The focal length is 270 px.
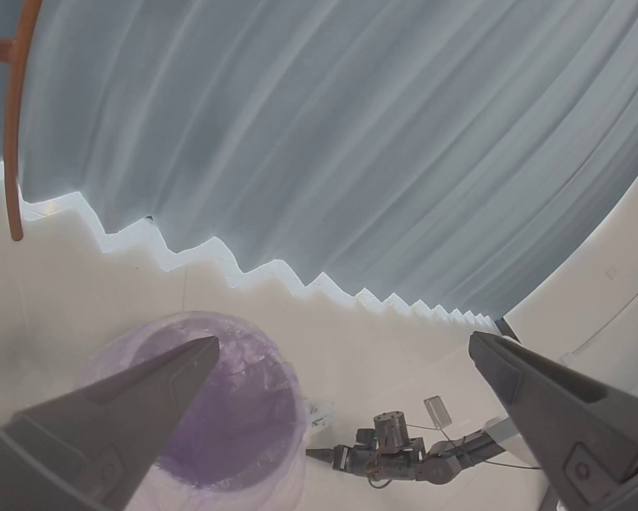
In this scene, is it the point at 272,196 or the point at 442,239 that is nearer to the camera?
the point at 272,196

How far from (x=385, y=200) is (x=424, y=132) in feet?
0.674

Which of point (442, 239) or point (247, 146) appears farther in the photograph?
point (442, 239)

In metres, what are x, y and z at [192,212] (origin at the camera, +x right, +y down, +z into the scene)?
(-0.278, -0.087, 0.550)

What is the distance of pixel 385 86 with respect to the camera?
0.446 metres

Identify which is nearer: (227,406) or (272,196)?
(227,406)

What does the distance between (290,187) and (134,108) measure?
1.196 feet

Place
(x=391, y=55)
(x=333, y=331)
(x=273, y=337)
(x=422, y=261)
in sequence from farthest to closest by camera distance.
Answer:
(x=422, y=261) → (x=333, y=331) → (x=273, y=337) → (x=391, y=55)

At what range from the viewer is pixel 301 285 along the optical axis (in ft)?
2.980

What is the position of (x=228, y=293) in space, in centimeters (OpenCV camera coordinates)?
(-24.0, 10.5, 70.1)

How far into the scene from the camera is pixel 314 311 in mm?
861

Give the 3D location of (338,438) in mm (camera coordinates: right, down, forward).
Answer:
(39, 446, 591)

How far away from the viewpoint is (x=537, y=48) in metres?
0.404

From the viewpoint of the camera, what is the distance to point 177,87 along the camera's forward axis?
1.260ft

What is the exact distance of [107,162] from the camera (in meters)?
0.445

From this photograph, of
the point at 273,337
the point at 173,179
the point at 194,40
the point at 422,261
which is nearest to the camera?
the point at 194,40

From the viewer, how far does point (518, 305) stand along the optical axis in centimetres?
179.8

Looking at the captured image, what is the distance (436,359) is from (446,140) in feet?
3.052

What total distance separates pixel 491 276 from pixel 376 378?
0.870 metres

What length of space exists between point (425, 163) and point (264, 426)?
0.637 metres

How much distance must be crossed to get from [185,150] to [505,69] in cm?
78.4

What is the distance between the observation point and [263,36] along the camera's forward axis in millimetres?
371

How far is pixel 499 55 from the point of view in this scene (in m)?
0.437
